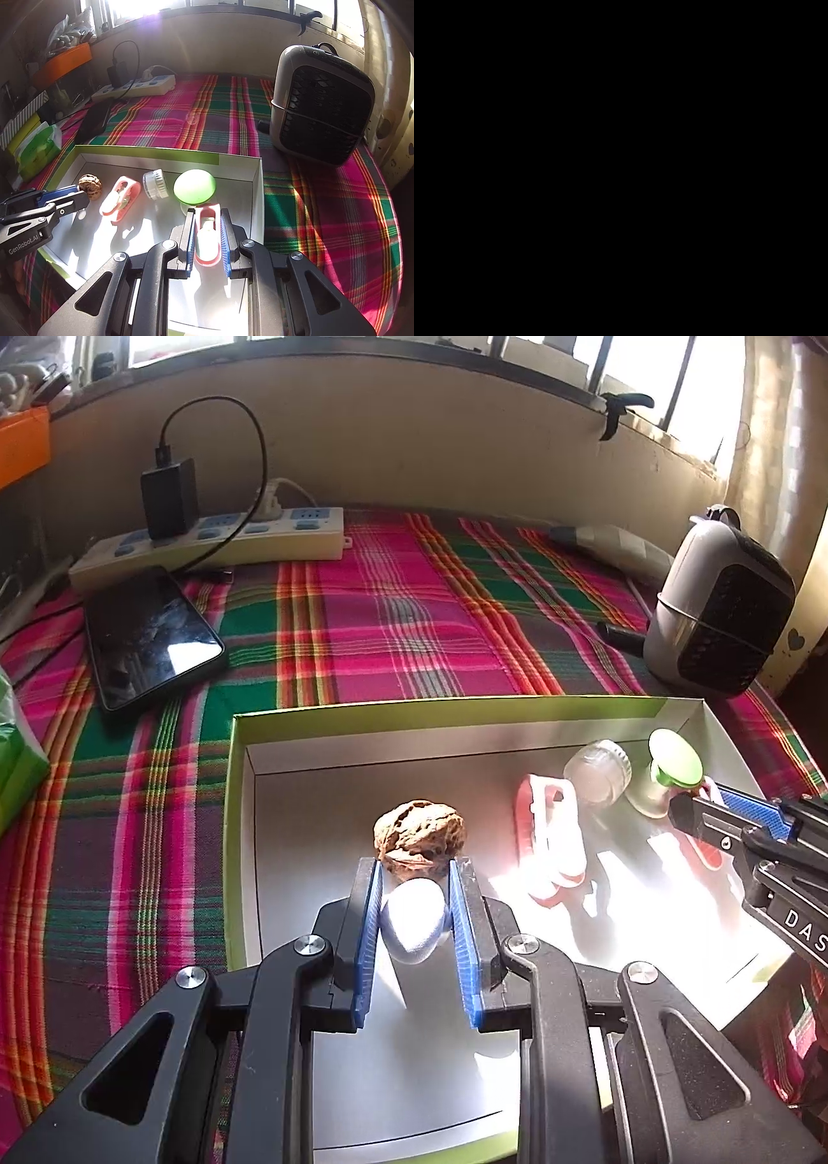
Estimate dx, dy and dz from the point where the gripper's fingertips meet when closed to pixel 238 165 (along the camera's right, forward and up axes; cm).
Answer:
(2.8, 1.3, 4.4)

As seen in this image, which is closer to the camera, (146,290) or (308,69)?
(146,290)

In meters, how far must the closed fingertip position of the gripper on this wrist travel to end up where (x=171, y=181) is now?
0.057

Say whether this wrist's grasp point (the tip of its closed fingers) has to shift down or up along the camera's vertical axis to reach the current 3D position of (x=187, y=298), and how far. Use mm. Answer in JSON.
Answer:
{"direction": "down", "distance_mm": 61}

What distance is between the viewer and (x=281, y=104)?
13.9cm

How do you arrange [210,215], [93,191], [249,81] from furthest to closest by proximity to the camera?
[249,81] → [93,191] → [210,215]

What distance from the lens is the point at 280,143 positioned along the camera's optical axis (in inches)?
6.63

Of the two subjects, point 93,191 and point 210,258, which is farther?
point 93,191

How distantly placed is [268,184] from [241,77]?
0.337 meters

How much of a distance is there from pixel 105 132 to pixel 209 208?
242 mm

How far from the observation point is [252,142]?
19.7cm

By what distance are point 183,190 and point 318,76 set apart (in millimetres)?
157

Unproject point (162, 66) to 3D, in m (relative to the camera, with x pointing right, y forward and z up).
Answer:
(-0.118, 0.350, 0.288)

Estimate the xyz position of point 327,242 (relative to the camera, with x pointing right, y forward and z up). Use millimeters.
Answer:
(119, 111, -68)

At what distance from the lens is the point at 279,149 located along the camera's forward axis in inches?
6.99

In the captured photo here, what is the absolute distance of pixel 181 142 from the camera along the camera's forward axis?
20.4 centimetres

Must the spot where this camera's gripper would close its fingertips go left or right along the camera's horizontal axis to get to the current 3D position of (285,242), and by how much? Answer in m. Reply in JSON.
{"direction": "right", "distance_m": 0.069}

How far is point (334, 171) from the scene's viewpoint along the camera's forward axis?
0.530ft

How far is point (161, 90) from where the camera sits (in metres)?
0.302

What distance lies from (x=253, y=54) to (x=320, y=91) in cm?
33.2

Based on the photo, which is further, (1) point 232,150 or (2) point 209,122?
(2) point 209,122

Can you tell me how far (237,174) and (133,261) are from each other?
118 mm

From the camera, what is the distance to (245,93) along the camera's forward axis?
0.298 metres

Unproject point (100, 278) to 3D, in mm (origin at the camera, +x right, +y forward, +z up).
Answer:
(-47, 47, -47)

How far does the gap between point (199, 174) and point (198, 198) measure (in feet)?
0.070

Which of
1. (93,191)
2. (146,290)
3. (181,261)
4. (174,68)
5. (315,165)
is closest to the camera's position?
(146,290)

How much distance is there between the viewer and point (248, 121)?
0.754ft
